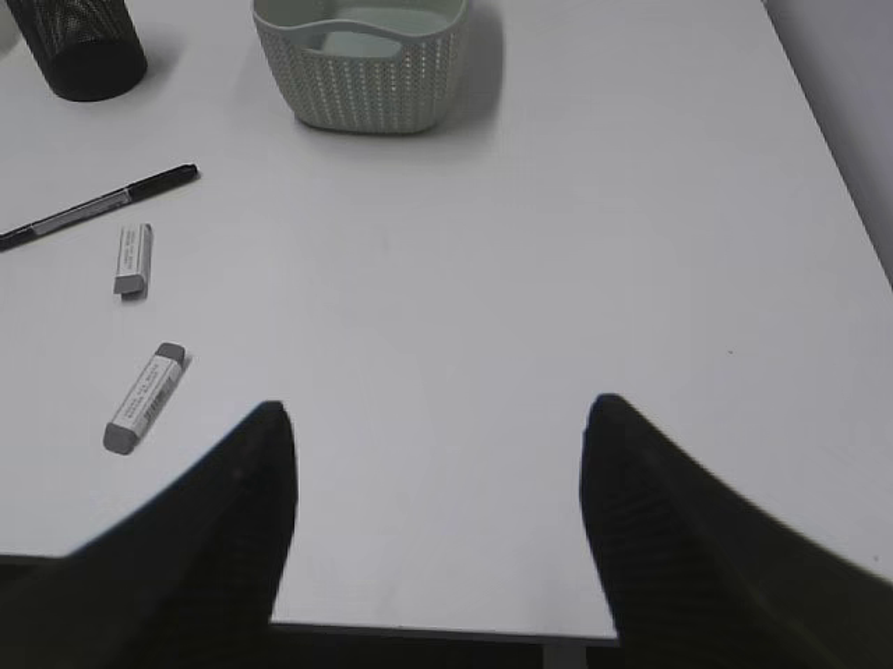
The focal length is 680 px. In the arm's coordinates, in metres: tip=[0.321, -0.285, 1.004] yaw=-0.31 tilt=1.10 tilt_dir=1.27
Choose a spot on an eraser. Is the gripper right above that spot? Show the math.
Eraser: pixel (143, 396)
Where the gripper would land: below the image
Gap right in the image ~ -0.164 m
Gap up in the image ~ 0.146 m
Image right, in the arm's axes = (cos(yaw), sin(yaw)) = (cos(-0.31), sin(-0.31)) = (0.952, -0.305)
Image up, in the arm's axes = (-sin(yaw), cos(yaw)) = (0.305, 0.952)
Move = gap right * image right + gap up * image up = -0.164 * (0.952, -0.305) + 0.146 * (0.305, 0.952) = (-0.112, 0.189) m
Target = tip + move = (0.321, -0.285) + (-0.112, 0.189) = (0.209, -0.096) m
Distance to move = sqrt((-0.112)**2 + 0.189**2) = 0.220 m
Lined up (within 0.02 m)? 0.220 >= 0.02, so no
